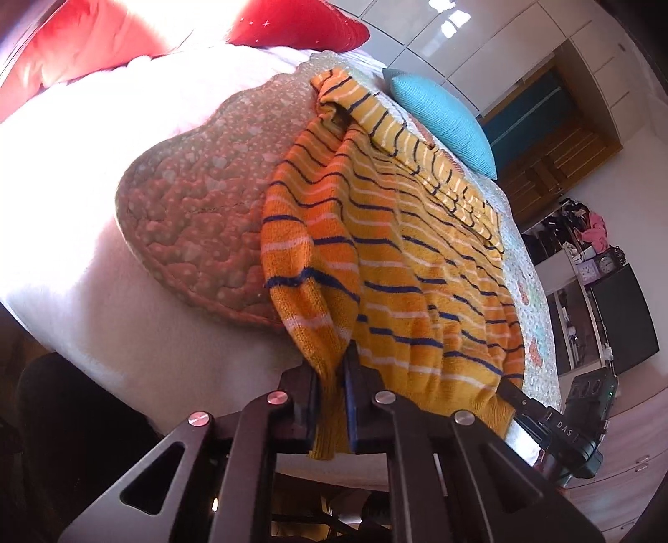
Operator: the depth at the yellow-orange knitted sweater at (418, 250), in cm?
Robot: approximately 24.5 centimetres
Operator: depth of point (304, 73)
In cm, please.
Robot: approximately 35.5 centimetres
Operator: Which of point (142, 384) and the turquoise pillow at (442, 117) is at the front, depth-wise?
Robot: point (142, 384)
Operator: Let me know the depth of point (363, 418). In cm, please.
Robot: approximately 7.0 centimetres
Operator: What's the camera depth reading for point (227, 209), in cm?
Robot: approximately 15.1 centimetres
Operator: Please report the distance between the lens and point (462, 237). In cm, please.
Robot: approximately 31.7 centimetres
